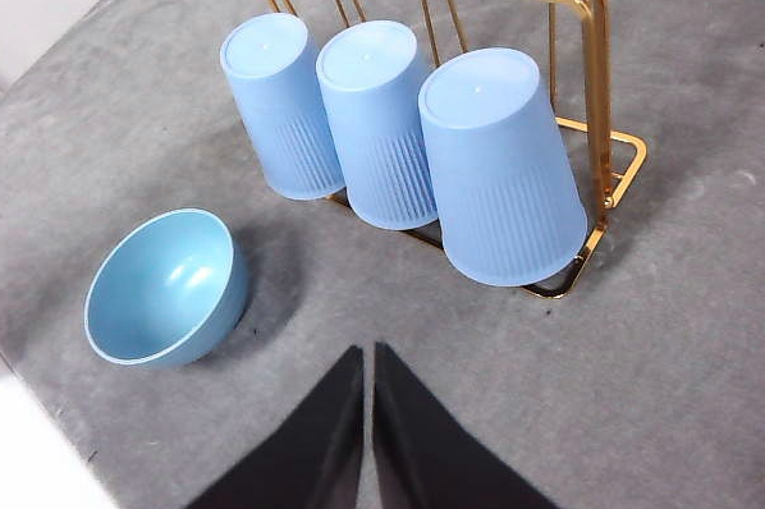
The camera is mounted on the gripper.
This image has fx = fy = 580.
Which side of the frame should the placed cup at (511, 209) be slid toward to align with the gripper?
Left.
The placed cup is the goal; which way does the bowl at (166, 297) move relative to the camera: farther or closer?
Closer.
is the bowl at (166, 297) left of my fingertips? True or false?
True.
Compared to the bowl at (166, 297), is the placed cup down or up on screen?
Up.
